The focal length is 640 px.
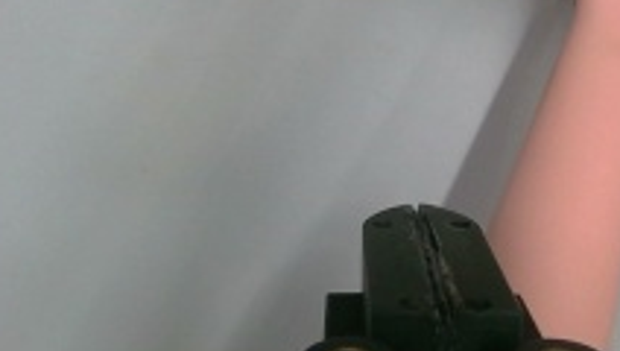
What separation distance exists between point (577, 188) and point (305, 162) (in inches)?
2.57

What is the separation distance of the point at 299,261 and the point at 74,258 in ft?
0.183

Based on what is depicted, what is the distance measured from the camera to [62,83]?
0.569ft

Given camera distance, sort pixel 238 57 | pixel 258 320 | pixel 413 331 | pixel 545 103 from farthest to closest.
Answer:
pixel 238 57
pixel 258 320
pixel 545 103
pixel 413 331

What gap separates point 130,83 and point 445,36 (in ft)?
0.268

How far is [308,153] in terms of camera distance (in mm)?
156

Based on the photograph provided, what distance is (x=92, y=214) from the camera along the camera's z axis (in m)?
0.161

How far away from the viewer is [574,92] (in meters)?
0.121

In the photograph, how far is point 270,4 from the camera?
170 millimetres

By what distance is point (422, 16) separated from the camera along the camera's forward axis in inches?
6.36

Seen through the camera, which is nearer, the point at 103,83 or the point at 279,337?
the point at 279,337

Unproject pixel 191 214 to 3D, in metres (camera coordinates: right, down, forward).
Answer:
(-0.028, 0.010, 0.156)

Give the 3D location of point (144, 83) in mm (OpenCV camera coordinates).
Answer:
(-42, -23, 169)

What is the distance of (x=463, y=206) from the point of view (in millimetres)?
146

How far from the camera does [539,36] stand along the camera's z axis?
0.508 feet

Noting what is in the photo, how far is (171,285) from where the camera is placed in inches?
5.99

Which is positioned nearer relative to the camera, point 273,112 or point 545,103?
point 545,103

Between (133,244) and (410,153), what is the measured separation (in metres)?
0.071

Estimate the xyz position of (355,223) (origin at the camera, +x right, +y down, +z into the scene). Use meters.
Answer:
(0.011, 0.011, 0.149)

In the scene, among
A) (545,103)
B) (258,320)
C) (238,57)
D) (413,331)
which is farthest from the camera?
(238,57)

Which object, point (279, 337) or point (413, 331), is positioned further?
point (279, 337)

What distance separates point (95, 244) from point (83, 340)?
23 mm

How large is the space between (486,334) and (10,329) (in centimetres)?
12.5
